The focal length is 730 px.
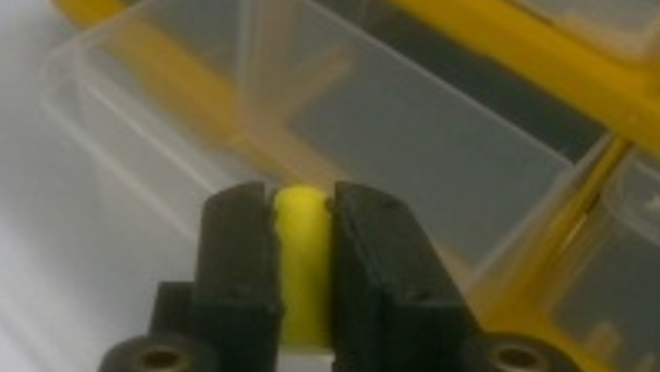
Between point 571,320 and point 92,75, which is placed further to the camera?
point 571,320

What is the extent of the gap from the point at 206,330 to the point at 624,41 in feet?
0.473

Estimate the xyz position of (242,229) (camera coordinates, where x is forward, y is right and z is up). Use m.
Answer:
(0.093, -0.011, -0.006)

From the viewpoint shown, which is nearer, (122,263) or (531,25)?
(531,25)

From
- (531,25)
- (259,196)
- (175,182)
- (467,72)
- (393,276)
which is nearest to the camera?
(393,276)

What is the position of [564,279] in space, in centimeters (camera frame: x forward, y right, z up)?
(23.9, 7.2, -2.9)

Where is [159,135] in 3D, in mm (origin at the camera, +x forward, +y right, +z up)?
(168, -41, 12)

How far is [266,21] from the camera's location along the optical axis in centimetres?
23.4

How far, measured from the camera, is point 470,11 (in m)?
0.199

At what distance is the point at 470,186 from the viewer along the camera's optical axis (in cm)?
21.4

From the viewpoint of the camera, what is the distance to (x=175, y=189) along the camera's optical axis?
0.167m

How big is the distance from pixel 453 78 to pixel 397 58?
0.021 metres

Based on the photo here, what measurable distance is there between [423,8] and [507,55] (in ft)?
0.089

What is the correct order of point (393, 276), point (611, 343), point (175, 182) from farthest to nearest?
point (611, 343) → point (175, 182) → point (393, 276)

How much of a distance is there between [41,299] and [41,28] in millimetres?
154

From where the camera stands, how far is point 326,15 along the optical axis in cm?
21.8

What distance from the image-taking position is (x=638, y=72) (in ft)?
0.601

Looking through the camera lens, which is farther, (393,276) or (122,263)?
(122,263)

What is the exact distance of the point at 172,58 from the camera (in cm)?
22.2

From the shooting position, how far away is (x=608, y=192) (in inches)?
7.58

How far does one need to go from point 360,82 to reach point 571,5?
6.3cm

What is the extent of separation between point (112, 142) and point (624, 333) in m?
0.162

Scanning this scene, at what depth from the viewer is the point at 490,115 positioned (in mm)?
200
